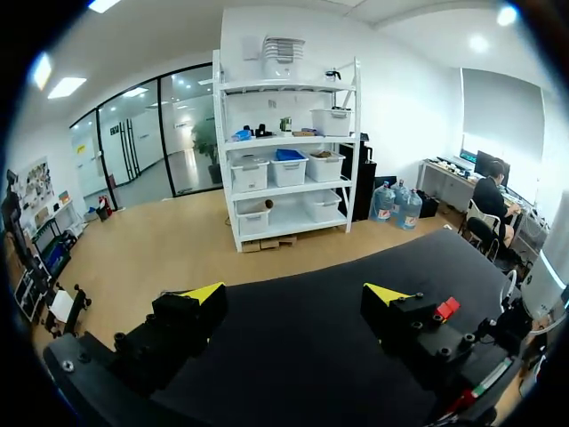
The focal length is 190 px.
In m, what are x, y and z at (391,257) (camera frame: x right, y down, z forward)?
(0.323, 0.132, 0.545)

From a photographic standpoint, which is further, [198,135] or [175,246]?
[198,135]

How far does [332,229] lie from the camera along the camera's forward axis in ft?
6.30

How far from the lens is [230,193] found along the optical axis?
1387mm

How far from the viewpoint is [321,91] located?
1524 millimetres

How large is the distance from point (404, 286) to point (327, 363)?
0.31m

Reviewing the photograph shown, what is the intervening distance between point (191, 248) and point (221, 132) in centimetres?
115.9

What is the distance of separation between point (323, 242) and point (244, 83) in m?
1.52

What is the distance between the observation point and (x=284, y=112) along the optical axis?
62.78 inches

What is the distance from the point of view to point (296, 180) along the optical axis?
58.85 inches

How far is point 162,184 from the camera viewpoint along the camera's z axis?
2.56m

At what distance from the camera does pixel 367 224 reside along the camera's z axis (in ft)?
6.52

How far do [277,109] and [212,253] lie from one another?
1.49 m

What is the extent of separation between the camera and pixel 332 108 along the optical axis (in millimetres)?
1276

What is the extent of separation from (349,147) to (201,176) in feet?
7.49

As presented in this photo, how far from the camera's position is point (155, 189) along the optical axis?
8.372ft

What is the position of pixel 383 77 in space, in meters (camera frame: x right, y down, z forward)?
(1.066, -1.644, 1.557)

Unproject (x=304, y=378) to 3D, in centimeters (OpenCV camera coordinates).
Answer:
(2.2, 30.4, 25.6)

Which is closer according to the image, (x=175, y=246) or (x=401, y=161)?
(x=175, y=246)

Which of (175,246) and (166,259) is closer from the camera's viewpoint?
(166,259)

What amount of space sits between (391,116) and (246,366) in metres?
2.50

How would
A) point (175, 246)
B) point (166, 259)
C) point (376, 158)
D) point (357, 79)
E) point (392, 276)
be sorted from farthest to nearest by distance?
point (376, 158), point (175, 246), point (166, 259), point (357, 79), point (392, 276)

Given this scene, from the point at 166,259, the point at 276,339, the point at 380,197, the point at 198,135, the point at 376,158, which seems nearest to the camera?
the point at 276,339
